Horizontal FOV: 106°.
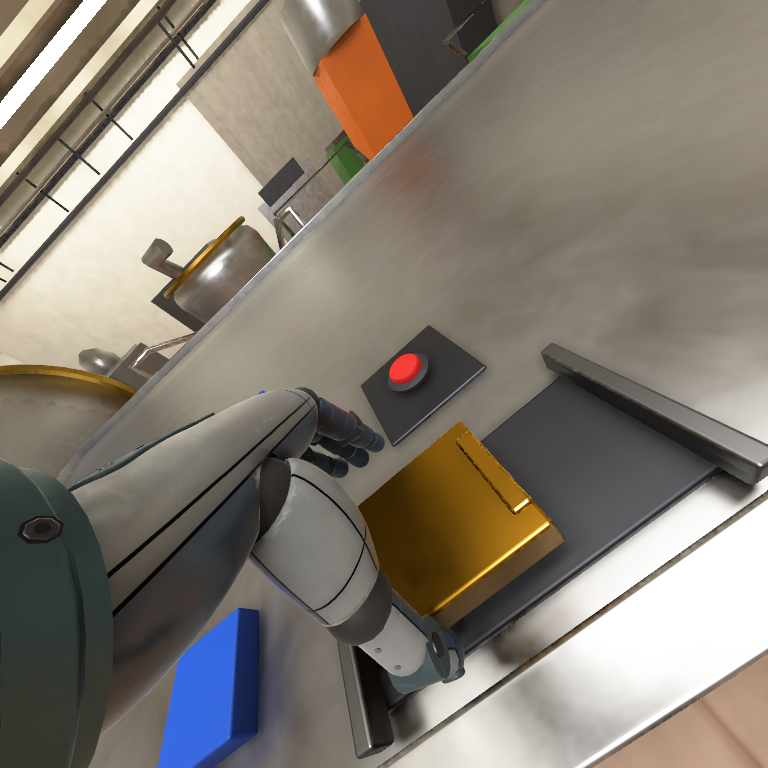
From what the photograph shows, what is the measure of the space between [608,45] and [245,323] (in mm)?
992

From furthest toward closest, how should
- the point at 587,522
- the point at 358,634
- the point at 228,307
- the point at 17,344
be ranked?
the point at 17,344, the point at 228,307, the point at 587,522, the point at 358,634

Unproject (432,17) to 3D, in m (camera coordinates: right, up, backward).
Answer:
(0.816, 6.165, -4.818)

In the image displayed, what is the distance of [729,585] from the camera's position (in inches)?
3.40

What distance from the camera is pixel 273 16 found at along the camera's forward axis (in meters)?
6.043

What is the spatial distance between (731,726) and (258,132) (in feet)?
32.376

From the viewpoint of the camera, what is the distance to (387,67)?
9.849 feet

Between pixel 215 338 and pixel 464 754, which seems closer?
pixel 464 754

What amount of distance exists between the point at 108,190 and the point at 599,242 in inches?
394.21

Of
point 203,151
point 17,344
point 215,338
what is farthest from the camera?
point 17,344

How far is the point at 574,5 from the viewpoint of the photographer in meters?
0.775

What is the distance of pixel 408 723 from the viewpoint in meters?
0.134

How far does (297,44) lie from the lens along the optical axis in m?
2.837

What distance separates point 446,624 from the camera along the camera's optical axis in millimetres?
123

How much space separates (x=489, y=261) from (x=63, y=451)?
7.579 ft

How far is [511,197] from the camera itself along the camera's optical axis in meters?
0.367

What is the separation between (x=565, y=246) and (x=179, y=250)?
31.888 feet

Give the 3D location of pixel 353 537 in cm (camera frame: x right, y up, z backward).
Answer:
(-0.9, -4.3, -8.1)

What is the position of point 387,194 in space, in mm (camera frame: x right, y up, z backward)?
(10, 520, -786)

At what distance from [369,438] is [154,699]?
11.45 inches

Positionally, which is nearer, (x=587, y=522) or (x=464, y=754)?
(x=464, y=754)

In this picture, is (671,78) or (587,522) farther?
(671,78)

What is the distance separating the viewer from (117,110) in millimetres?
5930
